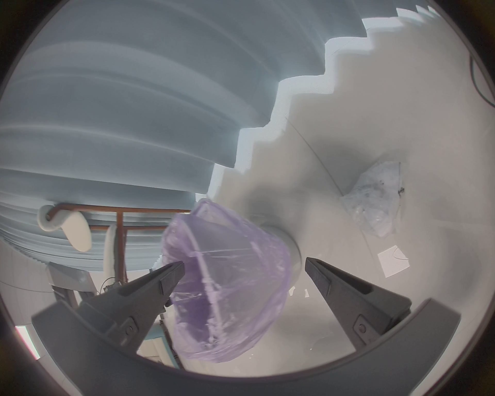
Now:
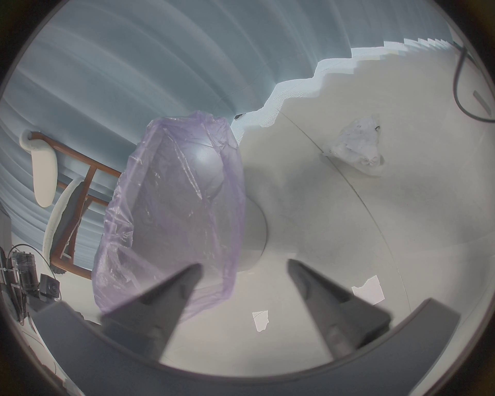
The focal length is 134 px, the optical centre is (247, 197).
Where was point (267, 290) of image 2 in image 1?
[291, 304]
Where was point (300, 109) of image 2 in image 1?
[314, 125]
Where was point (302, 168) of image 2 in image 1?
[318, 209]
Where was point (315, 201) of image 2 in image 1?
[329, 246]
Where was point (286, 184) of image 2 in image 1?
[304, 224]
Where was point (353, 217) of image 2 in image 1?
[359, 264]
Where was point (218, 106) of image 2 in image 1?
[220, 128]
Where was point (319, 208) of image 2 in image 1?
[332, 253]
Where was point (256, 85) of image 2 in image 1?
[257, 100]
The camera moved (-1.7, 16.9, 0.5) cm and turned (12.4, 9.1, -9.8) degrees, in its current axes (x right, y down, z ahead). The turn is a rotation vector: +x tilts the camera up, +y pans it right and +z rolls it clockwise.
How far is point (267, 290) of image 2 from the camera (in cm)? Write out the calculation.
Same point in image 1: (291, 304)
Lens distortion: too large to triangulate
Estimated depth ≈ 22.0 cm
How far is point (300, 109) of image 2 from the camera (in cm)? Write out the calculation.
Same point in image 1: (314, 125)
Lens distortion: too large to triangulate
Estimated depth ≈ 32.5 cm
